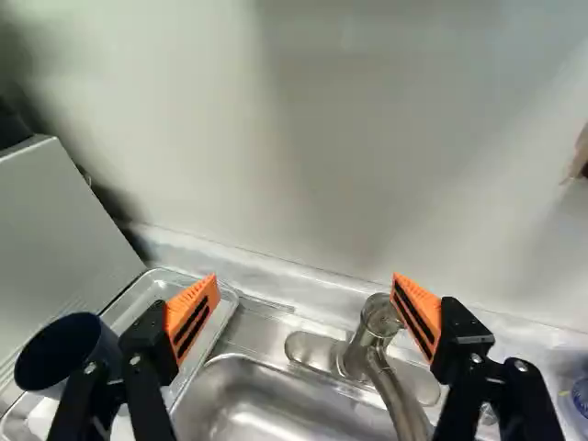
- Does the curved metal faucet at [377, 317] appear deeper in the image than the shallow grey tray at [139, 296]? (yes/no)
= No
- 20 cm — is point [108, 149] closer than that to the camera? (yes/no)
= No
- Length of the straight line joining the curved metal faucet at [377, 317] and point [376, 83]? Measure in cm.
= 25.0
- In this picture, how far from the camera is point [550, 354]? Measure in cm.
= 33.8
